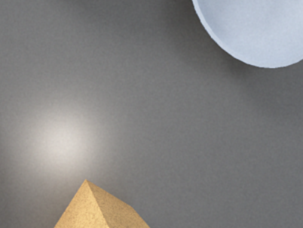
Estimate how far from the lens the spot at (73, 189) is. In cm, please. 19.3 centimeters
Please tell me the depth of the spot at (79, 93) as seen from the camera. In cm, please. 19.6 centimeters
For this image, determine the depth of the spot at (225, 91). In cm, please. 22.9 centimeters
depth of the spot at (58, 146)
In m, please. 0.191 meters
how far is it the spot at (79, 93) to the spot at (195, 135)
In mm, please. 89 millimeters
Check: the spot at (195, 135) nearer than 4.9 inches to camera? No
